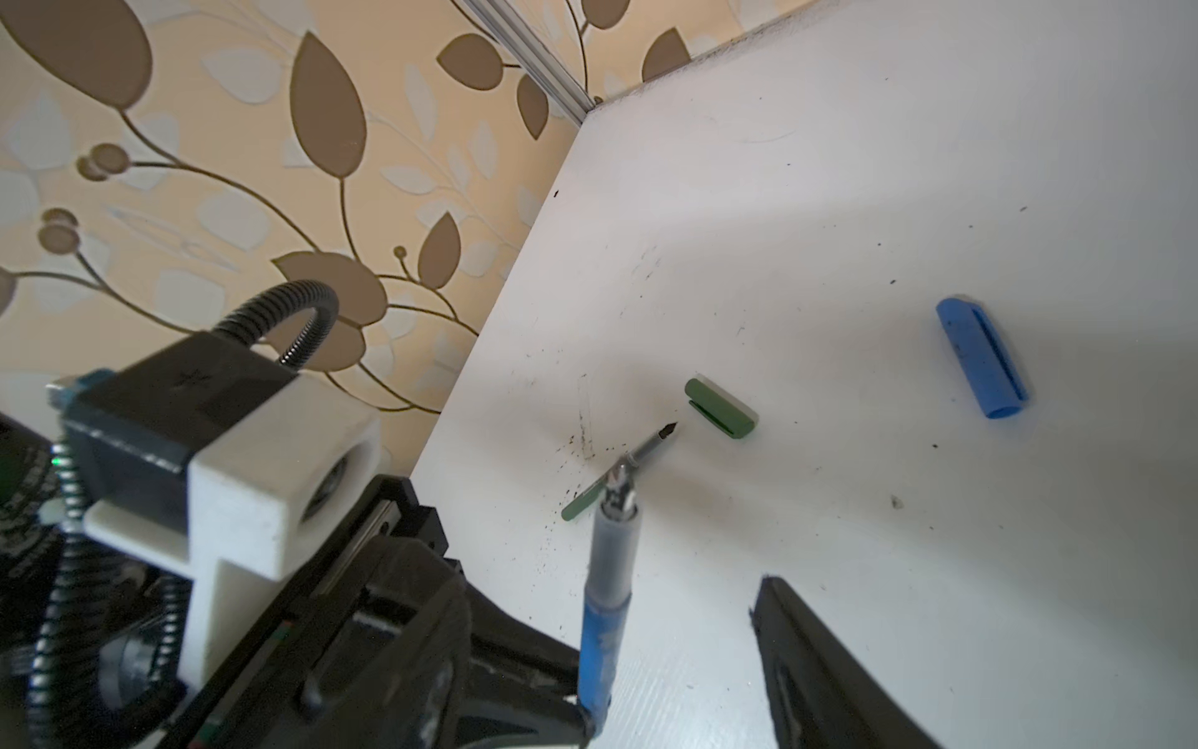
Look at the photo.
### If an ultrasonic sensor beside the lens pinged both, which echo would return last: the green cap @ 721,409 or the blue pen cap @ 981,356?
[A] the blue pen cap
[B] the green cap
[B] the green cap

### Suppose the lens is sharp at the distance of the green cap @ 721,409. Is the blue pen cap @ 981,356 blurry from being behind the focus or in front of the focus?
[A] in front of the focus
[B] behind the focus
[A] in front of the focus

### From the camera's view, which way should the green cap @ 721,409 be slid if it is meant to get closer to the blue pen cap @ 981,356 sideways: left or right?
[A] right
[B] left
[A] right

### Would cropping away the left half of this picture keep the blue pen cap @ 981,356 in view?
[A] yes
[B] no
[A] yes

